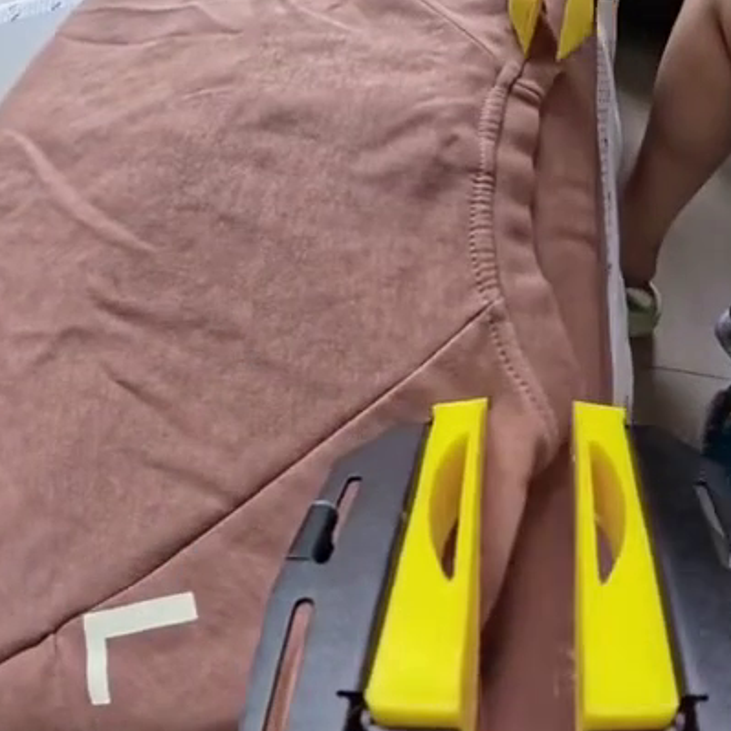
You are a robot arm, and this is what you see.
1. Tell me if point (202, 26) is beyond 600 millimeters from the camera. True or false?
False
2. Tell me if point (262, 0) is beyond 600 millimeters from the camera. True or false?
False
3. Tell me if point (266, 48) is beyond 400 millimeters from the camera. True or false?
False
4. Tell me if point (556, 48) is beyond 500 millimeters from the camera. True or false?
False
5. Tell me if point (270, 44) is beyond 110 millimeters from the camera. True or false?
True
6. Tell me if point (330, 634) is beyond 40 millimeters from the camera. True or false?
True
